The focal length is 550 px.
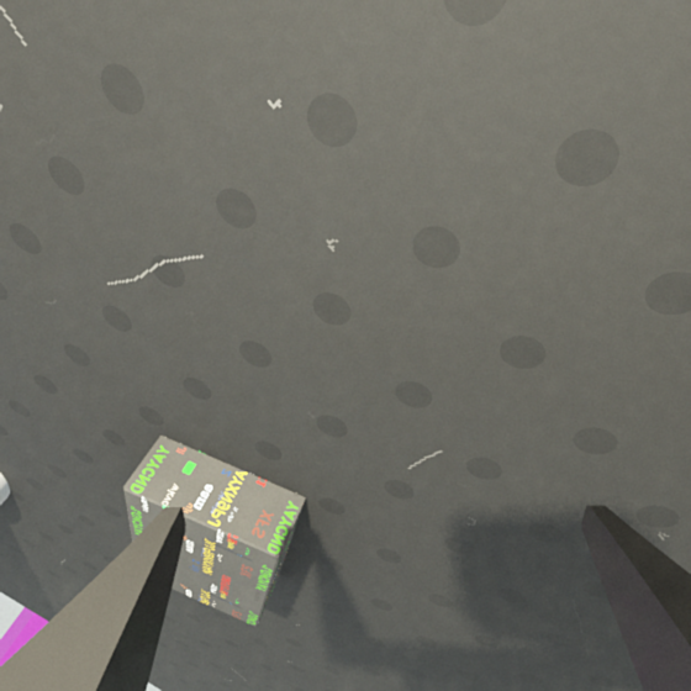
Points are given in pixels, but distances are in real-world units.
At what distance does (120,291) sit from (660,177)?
0.162 meters

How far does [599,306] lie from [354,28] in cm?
8.4

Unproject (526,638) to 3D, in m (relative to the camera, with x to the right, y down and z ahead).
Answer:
(0.086, 0.139, 0.261)

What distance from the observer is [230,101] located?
0.425 ft

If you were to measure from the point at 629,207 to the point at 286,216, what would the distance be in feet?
0.267

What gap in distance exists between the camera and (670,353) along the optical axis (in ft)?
0.445

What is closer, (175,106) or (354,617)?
(175,106)

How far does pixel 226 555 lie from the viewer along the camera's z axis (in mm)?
236

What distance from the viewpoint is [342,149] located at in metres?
0.128

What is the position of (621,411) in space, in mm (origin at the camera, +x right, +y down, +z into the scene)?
(76, 18, 153)

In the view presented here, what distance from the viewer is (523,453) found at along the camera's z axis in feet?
0.579

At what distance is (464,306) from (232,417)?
0.112 m

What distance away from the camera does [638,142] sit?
107 millimetres

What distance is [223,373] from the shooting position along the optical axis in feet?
0.657

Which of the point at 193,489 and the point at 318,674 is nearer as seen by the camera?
the point at 193,489

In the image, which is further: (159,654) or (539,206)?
(159,654)

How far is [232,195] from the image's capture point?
0.482 feet

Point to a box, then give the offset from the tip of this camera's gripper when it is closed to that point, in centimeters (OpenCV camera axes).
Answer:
(219, 525), offset (-6.1, 3.1, 8.8)
